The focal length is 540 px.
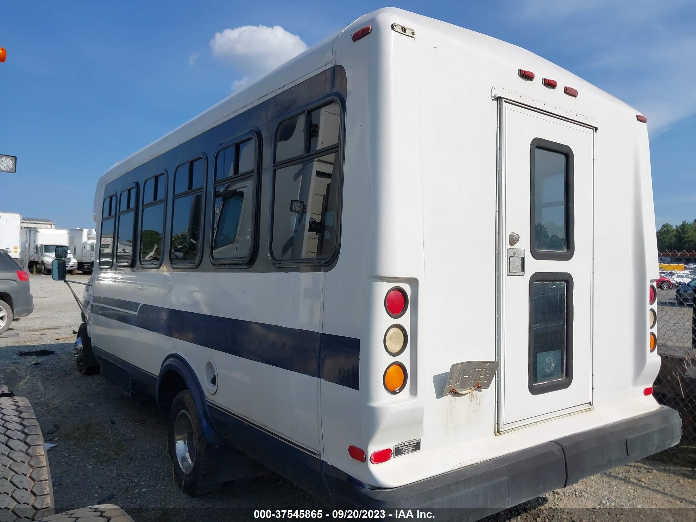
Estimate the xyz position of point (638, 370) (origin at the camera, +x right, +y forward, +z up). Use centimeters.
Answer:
(192, 359, -72)

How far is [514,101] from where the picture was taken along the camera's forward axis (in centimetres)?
302

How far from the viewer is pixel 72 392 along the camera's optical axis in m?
6.80

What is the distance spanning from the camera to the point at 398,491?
2.34 metres

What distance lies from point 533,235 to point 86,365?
661cm

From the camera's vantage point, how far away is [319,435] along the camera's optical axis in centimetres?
265

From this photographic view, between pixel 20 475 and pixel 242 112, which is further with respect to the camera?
pixel 242 112

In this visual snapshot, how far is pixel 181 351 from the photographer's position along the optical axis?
410 centimetres

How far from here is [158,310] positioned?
4.61 meters

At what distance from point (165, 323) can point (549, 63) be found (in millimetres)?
3414

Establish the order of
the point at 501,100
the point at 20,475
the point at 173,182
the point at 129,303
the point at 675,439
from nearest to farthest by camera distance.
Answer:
the point at 20,475, the point at 501,100, the point at 675,439, the point at 173,182, the point at 129,303

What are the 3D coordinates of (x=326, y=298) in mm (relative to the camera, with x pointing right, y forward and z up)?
(-104, 2646, -183)

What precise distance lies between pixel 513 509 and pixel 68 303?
18.2 metres

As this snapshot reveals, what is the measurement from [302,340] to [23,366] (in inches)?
291

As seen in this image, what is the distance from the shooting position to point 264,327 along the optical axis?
310cm

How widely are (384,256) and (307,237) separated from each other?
2.05 ft

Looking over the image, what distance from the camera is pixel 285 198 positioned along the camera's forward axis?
3070 millimetres

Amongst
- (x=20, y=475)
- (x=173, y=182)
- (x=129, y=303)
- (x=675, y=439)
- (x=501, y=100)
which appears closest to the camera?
(x=20, y=475)

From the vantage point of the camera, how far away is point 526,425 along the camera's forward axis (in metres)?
3.01

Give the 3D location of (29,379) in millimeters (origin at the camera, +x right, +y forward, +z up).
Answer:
(-4411, 7504, -1644)

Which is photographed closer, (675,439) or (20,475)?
(20,475)

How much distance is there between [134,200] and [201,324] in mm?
2289

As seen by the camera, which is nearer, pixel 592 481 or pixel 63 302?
pixel 592 481
